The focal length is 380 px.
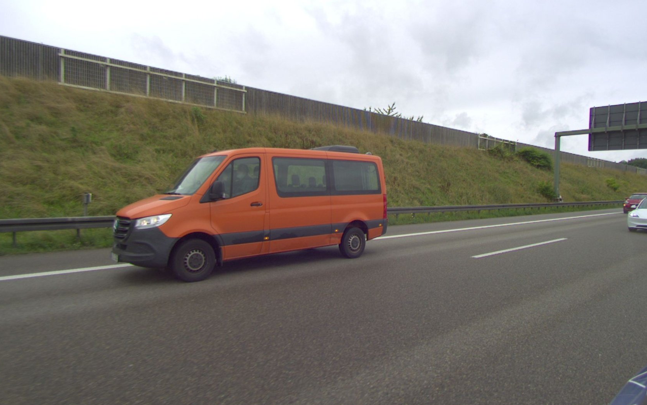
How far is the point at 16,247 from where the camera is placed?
9790 millimetres

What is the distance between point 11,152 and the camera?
14058 mm

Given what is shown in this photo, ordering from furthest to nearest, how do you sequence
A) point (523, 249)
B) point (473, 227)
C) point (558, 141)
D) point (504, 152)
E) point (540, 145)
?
point (540, 145) > point (504, 152) > point (558, 141) > point (473, 227) > point (523, 249)

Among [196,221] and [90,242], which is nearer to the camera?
[196,221]

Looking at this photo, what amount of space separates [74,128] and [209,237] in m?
13.2

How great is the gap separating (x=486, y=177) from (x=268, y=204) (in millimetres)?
33654

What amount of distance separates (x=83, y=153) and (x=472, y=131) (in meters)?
41.3

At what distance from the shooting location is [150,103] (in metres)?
21.5

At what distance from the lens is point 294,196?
7.66 m

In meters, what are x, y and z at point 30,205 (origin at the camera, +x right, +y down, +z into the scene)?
(-9.39, 0.09, 12.57)

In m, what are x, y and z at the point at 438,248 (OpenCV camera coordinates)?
(3.00, 1.16, 10.01)

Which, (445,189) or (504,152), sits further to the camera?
(504,152)

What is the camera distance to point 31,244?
10117mm

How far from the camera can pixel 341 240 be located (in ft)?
27.8

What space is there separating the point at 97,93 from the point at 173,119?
3757mm

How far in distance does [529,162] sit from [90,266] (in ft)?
173

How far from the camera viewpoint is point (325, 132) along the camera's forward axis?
2807 cm

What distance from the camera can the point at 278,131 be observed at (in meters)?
26.0

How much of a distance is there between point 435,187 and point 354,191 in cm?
2188

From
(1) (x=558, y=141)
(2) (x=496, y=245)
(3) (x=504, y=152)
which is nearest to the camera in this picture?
(2) (x=496, y=245)

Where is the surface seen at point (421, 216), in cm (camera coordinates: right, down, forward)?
(518, 70, 2011)

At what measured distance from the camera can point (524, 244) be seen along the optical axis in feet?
35.1

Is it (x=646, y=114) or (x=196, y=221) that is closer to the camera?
(x=196, y=221)
